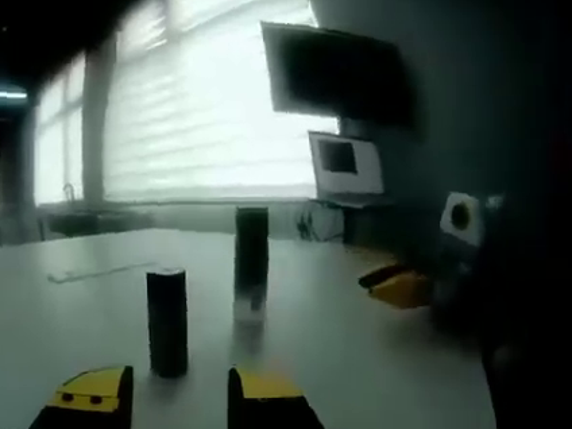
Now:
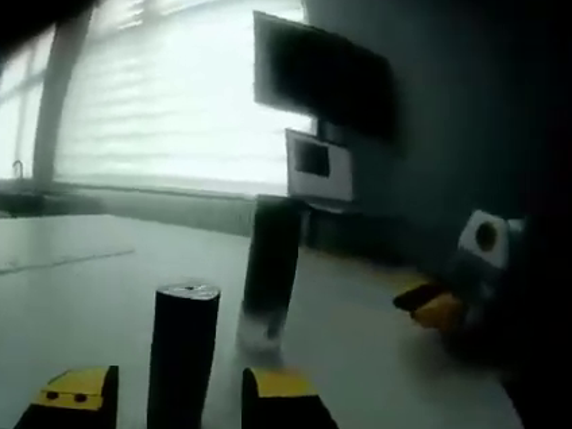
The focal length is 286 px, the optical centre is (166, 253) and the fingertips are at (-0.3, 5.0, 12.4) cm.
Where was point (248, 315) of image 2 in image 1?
[238, 296]
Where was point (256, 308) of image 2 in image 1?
[242, 291]
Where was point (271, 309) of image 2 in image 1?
[252, 288]
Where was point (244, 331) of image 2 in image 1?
[236, 310]
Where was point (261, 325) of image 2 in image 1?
[245, 301]
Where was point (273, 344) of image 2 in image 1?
[257, 318]
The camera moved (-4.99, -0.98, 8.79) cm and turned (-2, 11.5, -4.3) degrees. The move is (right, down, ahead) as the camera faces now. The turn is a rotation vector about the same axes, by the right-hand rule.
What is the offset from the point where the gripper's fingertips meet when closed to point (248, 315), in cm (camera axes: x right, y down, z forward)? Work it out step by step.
Match in image 1: (238, 296)
Lens distortion: small
With the camera's turn undone = (238, 296) rotated by (2, -11.5, 4.3) degrees = (176, 288)
Shift in x = 176 - 248 = -72 px
Pixels from centre = 176 - 166 = 10 px
Depth = (focal length * move right - pixels from centre * move ahead) / shift = (286 * (-4.99) - 10 * 8.79) / (-72) = (-1427.14 - 87.9) / (-72) = -1515.04 / (-72) = 21.0 cm
Right of the camera ≈ 6.3 cm
Down from the camera ≈ 4.8 cm
Offset = (right, down, depth) - fingertips = (6.3, 4.8, 21.0) - (-0.3, 5.0, 12.4) = (6.6, -0.2, 8.6) cm
Between the fingers? no
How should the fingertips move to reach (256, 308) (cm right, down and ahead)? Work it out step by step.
Match in image 1: (242, 291)
Lens distortion: small
With the camera's turn undone = (242, 291) rotated by (2, -11.5, 4.3) degrees = (180, 283)
Shift in x = 180 - 256 = -76 px
Pixels from centre = 180 - 166 = 14 px
Depth = (focal length * move right - pixels from centre * move ahead) / shift = (286 * (-4.99) - 14 * 8.79) / (-76) = (-1427.14 - 123.06) / (-76) = -1550.2 / (-76) = 20.4 cm
Right of the camera ≈ 6.7 cm
Down from the camera ≈ 4.1 cm
Offset = (right, down, depth) - fingertips = (6.7, 4.1, 20.4) - (-0.3, 5.0, 12.4) = (7.0, -0.9, 8.0) cm
Between the fingers? no
